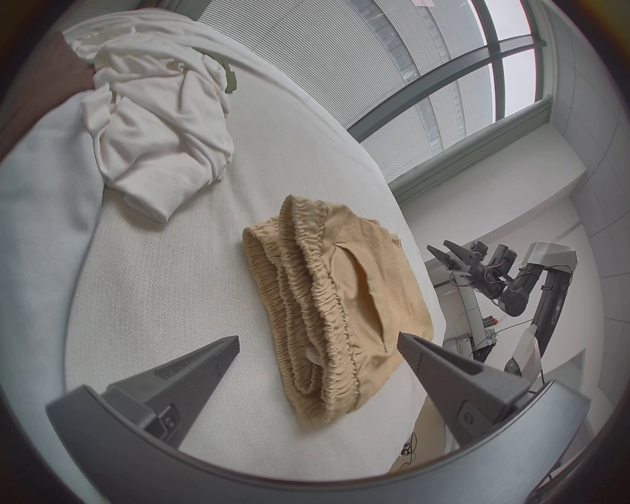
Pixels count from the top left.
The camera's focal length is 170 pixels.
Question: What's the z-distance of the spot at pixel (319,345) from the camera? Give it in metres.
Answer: The depth is 0.094 m.

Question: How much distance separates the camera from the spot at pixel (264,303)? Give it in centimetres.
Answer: Roughly 12.1 cm.

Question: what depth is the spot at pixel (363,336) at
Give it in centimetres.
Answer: Around 12.3 cm.

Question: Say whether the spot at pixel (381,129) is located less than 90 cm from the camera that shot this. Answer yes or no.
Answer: no

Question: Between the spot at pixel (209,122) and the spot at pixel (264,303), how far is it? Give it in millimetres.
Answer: Roughly 161 mm in a straight line.

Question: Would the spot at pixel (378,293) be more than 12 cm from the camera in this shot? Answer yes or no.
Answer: yes

